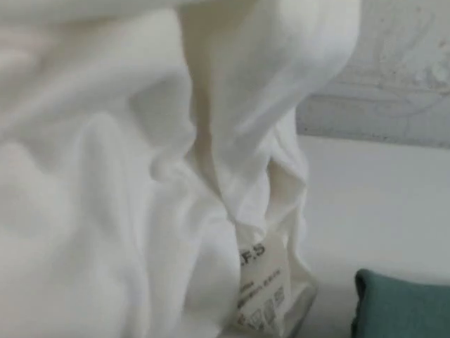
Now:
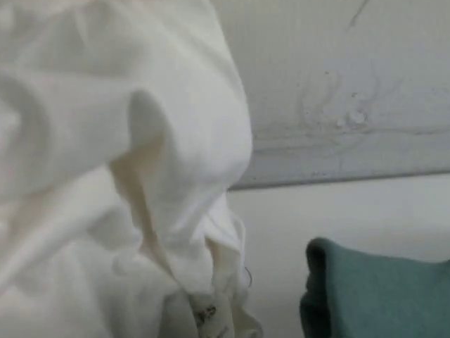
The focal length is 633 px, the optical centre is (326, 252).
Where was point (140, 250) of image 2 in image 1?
[186, 156]
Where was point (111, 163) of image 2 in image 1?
[182, 9]
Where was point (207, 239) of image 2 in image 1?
[271, 157]
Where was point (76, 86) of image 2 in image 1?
out of view
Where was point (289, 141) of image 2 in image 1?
[356, 91]
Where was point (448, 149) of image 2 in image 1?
out of view
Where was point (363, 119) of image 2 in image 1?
[445, 77]
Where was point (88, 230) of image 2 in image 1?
[132, 102]
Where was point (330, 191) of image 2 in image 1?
[395, 154]
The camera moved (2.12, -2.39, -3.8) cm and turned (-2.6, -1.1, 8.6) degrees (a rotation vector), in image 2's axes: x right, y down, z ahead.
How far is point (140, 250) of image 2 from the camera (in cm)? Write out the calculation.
In image 1: (186, 156)
Lens distortion: small
Without the rotation = (186, 156) rotated by (2.6, 1.1, -8.6) degrees = (183, 148)
Parallax in y = 148 − 250 = -102 px
Pixels from centre = 148 − 252 = -104 px
Depth = (focal length × move down − pixels from centre × move ahead) ÷ parallax = (633 × (-2.39) − (-104) × (-3.8)) ÷ (-102) = (-1512.87 − 395.2) ÷ (-102) = -1908.07 ÷ (-102) = 18.7 cm
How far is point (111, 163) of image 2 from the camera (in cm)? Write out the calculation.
In image 1: (182, 9)
Lens distortion: small
Without the rotation = (182, 9) rotated by (2.6, 1.1, -8.6) degrees = (155, 1)
Parallax in y = 1 − 163 = -162 px
Pixels from centre = 1 − 252 = -251 px
Depth = (focal length × move down − pixels from centre × move ahead) ÷ parallax = (633 × (-2.39) − (-251) × (-3.8)) ÷ (-162) = (-1512.87 − 953.8) ÷ (-162) = -2466.67 ÷ (-162) = 15.2 cm
